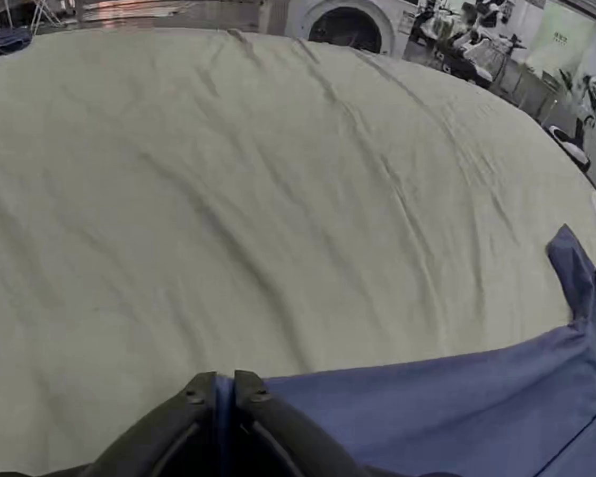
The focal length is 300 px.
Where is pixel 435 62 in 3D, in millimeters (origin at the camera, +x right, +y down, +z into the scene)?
(2551, -2938, 4433)

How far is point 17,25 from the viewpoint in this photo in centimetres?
233.6

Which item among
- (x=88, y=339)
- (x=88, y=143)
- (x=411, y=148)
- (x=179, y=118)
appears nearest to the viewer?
(x=88, y=339)

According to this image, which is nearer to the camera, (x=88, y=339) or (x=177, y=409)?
(x=177, y=409)

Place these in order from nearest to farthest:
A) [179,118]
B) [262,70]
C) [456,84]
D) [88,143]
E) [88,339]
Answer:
[88,339] < [88,143] < [179,118] < [262,70] < [456,84]

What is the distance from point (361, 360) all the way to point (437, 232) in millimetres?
165

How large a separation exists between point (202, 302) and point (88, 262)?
8.4 cm

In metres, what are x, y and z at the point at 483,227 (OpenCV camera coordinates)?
(0.223, -0.013, 0.325)

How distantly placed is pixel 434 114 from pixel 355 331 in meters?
0.482

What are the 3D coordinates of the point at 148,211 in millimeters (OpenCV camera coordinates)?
(-112, -21, 209)

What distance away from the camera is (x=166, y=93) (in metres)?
0.335

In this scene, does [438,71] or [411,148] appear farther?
[438,71]

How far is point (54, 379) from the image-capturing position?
0.383 ft

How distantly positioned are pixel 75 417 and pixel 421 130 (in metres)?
0.526

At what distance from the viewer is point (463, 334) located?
0.227 metres

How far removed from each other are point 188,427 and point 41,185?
0.805 ft

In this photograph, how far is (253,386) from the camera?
0.312ft

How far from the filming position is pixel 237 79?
409 millimetres

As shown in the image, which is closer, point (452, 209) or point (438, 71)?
point (452, 209)

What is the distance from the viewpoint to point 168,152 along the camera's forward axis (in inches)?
10.18

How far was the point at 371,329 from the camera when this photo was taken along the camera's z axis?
0.206m

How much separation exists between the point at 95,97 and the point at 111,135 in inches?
4.39

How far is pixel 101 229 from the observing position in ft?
0.609
